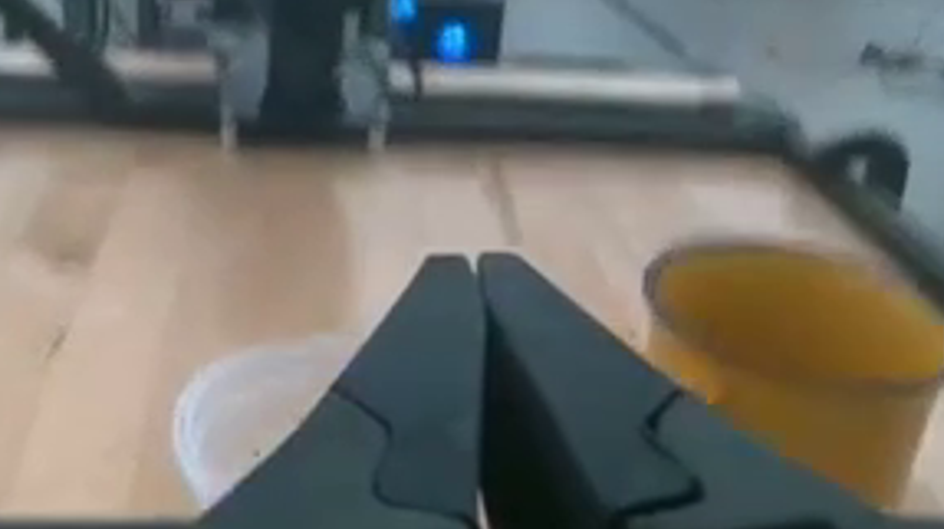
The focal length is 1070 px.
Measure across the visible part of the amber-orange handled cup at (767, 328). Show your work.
True size ≈ 10.7 cm
Edge pixels: (654, 266), (927, 416)
Apparent size = √((927 − 654)² + (416 − 266)²) = 311 px
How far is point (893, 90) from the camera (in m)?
4.17
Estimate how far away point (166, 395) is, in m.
0.47
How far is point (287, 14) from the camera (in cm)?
75.7
